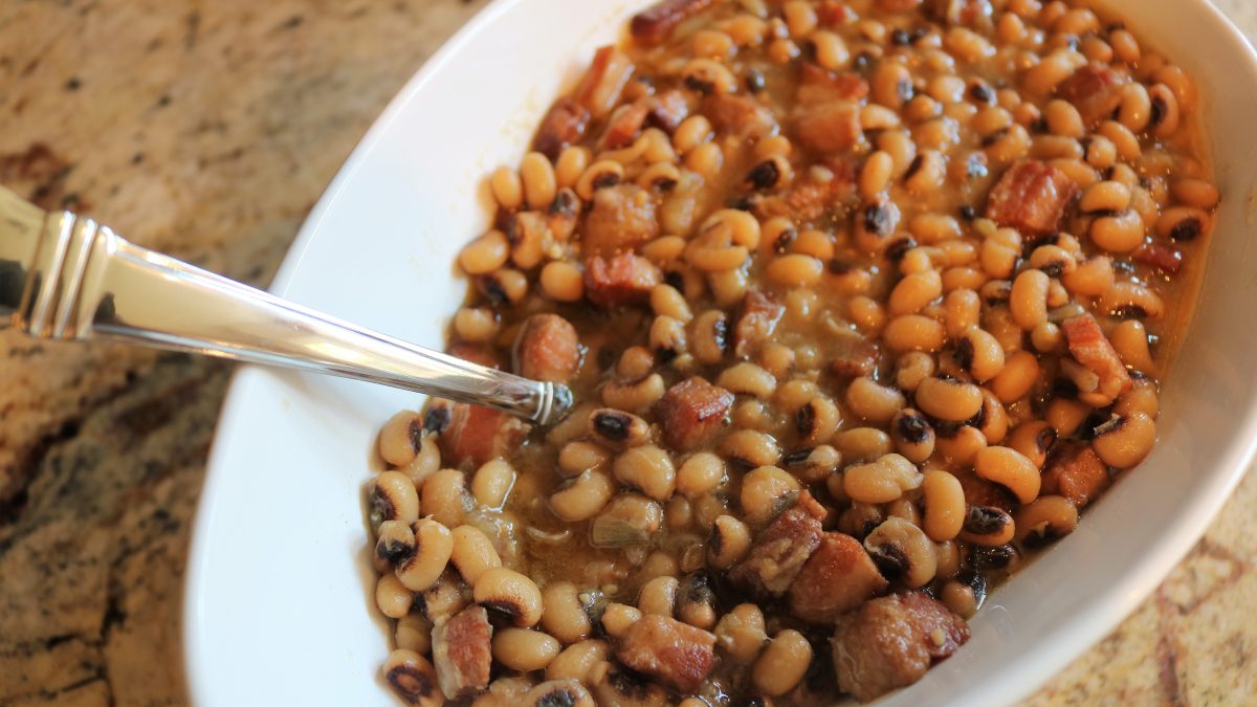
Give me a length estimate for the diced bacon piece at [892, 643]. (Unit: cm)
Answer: 1.8 centimetres
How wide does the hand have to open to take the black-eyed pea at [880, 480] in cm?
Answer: 0.7 centimetres
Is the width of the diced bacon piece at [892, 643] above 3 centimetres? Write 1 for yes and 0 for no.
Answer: 0
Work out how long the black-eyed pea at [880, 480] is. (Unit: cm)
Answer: 1.2 centimetres
